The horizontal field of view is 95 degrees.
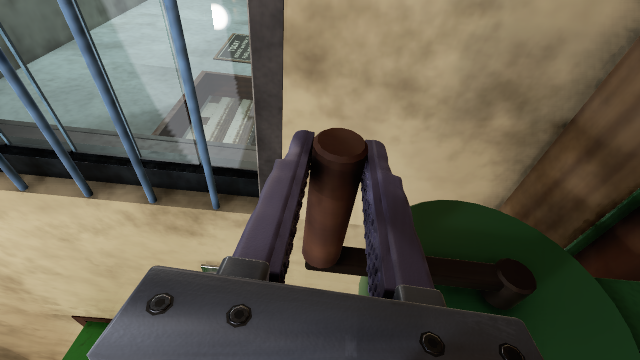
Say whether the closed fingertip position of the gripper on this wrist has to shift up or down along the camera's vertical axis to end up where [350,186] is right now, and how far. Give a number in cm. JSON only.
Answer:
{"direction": "down", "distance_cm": 2.1}

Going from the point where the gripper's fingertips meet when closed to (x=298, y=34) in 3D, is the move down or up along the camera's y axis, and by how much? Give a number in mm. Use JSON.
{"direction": "up", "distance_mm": 188}

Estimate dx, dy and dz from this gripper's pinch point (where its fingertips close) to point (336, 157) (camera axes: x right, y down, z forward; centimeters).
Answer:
(-0.3, 0.8, -3.6)

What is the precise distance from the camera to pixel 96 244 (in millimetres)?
821

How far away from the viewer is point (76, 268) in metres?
0.924

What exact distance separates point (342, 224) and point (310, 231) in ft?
0.068

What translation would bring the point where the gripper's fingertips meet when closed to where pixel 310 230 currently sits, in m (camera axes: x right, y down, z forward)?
(-0.016, 0.048, 0.006)

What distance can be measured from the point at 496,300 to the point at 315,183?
17.0cm

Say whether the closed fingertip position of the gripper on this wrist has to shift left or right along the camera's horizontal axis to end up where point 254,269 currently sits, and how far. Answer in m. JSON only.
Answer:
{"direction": "left", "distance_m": 0.027}

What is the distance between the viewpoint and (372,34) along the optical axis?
1.343ft

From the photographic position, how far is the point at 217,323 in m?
0.054

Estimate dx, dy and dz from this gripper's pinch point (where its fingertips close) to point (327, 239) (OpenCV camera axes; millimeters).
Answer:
(-6, 53, 5)

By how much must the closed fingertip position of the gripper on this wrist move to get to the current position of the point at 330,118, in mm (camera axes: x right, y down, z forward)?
(8, -89, 339)

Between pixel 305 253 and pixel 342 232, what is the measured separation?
0.035 m

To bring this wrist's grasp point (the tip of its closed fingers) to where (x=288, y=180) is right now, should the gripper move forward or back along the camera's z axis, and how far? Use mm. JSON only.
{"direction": "back", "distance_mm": 52}

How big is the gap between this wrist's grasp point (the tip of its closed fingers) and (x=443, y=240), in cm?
15.4

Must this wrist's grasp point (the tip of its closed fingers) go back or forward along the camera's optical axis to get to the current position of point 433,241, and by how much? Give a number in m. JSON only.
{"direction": "forward", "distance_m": 0.092}

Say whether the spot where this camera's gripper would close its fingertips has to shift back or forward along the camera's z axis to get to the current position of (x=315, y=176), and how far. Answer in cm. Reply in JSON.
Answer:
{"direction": "back", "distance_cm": 2.3}

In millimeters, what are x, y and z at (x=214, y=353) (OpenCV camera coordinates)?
(-18, 29, 49)

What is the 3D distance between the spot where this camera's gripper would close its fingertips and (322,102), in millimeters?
337
